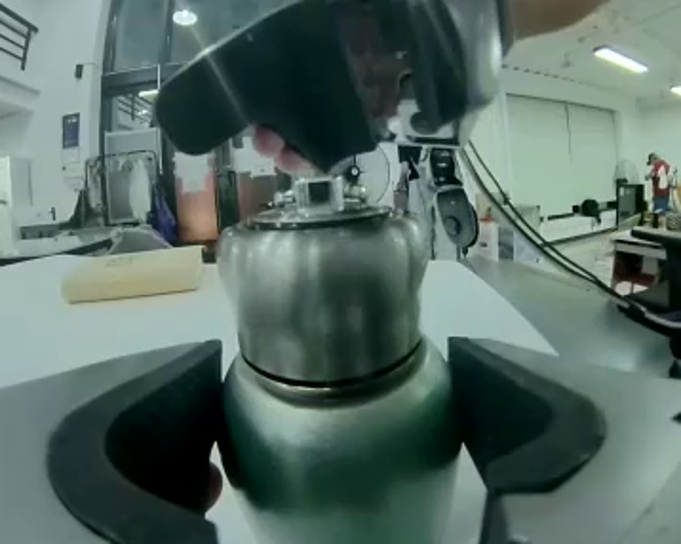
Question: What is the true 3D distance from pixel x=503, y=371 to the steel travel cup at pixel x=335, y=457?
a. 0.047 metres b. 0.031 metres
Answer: a. 0.047 metres

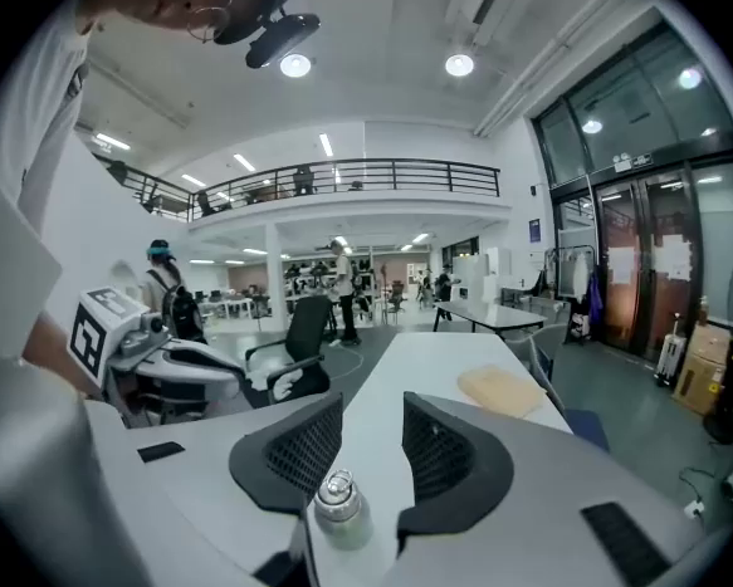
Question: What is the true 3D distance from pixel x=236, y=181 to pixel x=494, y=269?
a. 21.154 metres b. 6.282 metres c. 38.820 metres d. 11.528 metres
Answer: b. 6.282 metres

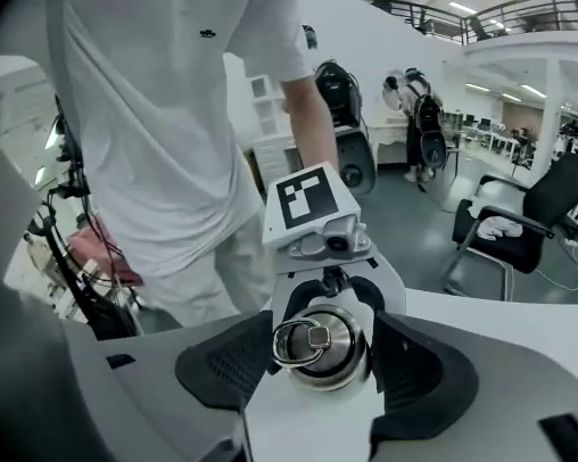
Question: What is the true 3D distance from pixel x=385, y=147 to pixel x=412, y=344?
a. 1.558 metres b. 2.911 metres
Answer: b. 2.911 metres

